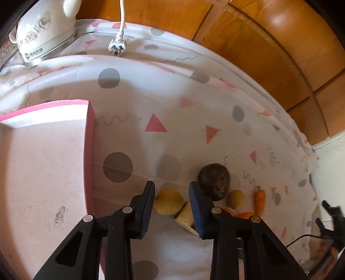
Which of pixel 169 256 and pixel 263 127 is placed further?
pixel 263 127

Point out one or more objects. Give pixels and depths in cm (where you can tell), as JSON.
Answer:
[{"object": "small yellow fruit", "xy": [236, 198], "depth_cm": 14.6}, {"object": "pink-rimmed tray", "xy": [90, 137], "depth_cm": 10.8}, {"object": "small carrot", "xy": [259, 199], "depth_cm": 16.8}, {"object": "white electric kettle", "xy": [41, 37]}, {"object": "dark brown fruit", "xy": [214, 181], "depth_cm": 13.6}, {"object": "yellow round fruit", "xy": [168, 202], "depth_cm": 11.4}]

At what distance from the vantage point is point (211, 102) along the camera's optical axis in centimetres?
19.8

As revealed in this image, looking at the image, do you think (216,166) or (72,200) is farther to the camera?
(216,166)

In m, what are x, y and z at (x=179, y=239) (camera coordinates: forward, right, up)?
(0.121, 0.009, -0.097)

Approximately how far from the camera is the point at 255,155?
0.210 m

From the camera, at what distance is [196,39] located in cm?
22.2

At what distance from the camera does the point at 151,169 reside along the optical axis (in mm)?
136

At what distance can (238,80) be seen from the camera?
0.244 m

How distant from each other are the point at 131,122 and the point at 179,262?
170mm

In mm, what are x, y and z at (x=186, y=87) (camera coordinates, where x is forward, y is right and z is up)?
(179, 22, 93)

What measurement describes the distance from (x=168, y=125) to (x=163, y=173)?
0.192 feet

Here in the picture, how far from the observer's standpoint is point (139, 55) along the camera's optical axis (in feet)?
0.615

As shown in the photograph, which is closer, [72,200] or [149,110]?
[72,200]

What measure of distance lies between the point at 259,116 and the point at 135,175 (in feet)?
0.854

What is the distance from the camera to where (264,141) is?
0.774 ft

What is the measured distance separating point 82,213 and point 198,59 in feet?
1.023

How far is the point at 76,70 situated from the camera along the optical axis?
0.119 m
